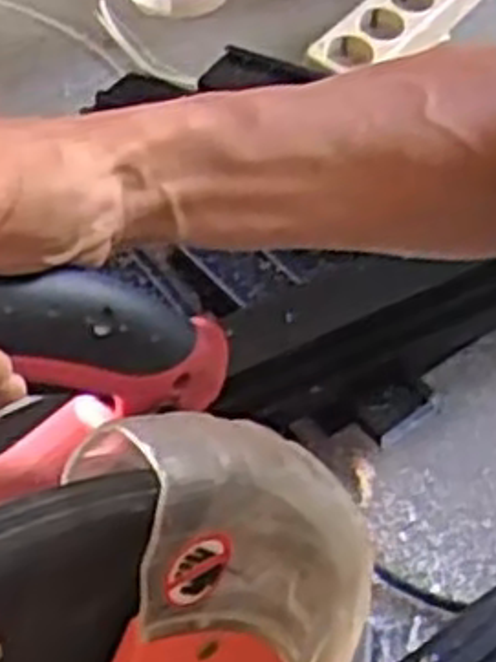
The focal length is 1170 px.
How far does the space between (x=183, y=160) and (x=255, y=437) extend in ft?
0.36

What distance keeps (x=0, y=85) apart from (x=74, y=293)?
2.157 feet

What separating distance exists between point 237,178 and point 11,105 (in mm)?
623

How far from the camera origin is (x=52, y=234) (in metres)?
0.36

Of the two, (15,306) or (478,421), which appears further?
(478,421)

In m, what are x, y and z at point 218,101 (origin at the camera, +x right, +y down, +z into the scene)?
(-0.010, -0.080, 0.415)

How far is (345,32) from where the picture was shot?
92.0 cm

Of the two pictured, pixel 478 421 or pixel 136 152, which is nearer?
pixel 136 152

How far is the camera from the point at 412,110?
441 millimetres

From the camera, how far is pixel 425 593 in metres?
0.65

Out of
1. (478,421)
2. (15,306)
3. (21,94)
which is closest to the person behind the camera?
(15,306)

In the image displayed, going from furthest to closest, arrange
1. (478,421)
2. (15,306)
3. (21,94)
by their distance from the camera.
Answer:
(21,94)
(478,421)
(15,306)

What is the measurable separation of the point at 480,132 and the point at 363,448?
325 mm

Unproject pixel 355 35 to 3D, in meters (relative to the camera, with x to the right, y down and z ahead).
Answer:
(0.085, -0.231, 0.923)

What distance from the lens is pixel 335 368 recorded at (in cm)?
69.5

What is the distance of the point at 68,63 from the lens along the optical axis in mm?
1004

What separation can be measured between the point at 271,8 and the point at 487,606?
612 millimetres

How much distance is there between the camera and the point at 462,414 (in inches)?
28.76

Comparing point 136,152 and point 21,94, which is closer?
point 136,152

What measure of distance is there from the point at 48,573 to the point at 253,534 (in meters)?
0.06

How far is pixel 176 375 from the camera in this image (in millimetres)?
435

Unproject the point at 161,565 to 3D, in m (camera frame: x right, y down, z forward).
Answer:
(-0.023, 0.062, 0.308)

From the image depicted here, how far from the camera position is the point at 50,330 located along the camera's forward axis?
382 millimetres
